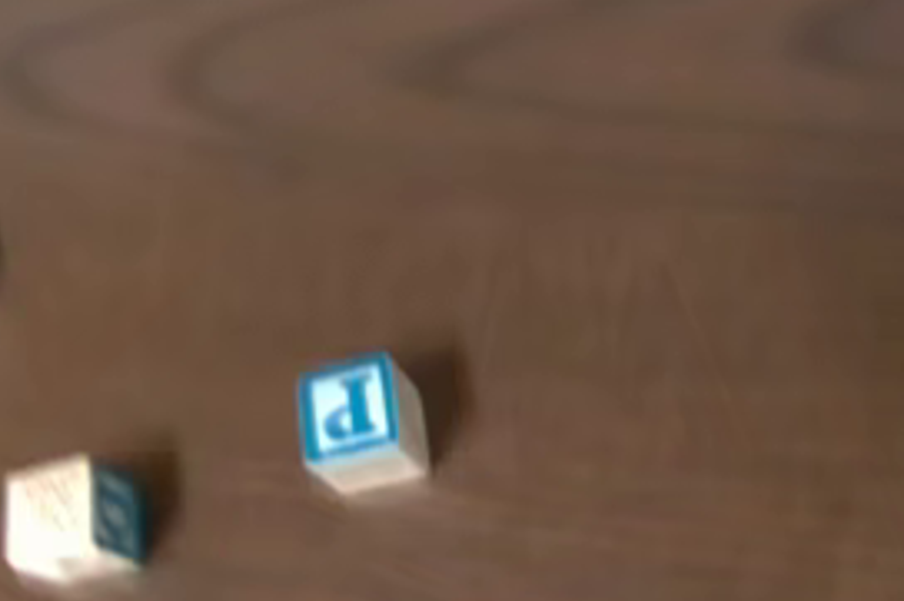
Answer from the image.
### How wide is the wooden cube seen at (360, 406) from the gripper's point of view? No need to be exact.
0.03 m

